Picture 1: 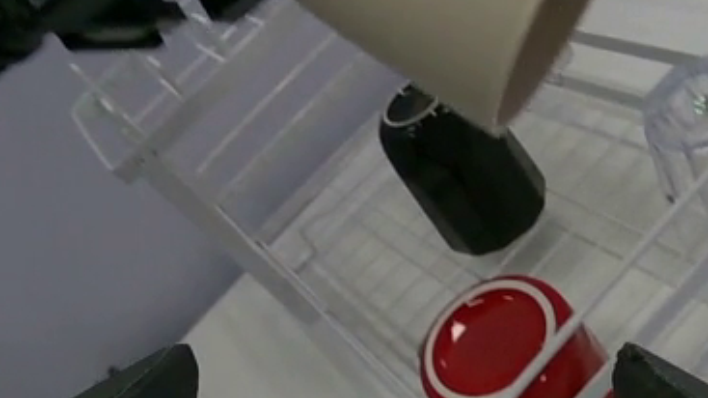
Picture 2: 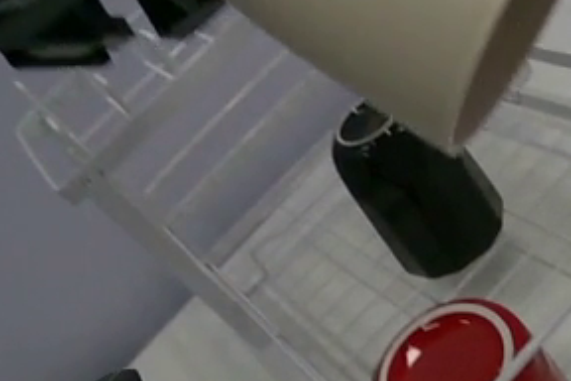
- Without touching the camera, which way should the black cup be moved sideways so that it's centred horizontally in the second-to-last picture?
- Left.
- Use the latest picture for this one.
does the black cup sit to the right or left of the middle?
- Right.
